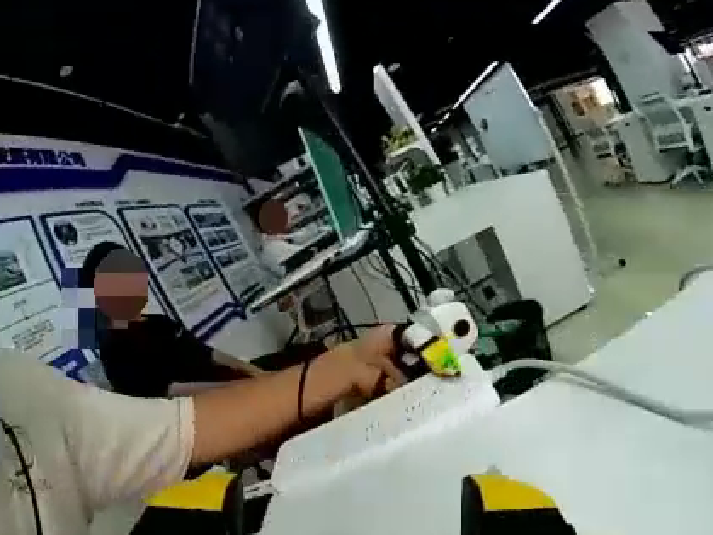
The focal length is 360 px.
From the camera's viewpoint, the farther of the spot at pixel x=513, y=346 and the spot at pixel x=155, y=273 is the spot at pixel x=155, y=273.
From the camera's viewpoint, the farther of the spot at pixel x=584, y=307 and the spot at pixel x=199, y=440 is the spot at pixel x=584, y=307.
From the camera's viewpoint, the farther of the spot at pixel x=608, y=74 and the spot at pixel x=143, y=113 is the spot at pixel x=608, y=74.
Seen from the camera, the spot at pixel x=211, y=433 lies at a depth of 37 centimeters.
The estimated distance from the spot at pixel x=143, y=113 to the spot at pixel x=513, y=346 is 349 centimeters.
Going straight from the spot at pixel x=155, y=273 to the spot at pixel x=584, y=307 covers 276 centimeters.
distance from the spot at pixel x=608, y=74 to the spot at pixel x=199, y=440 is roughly 695 centimeters
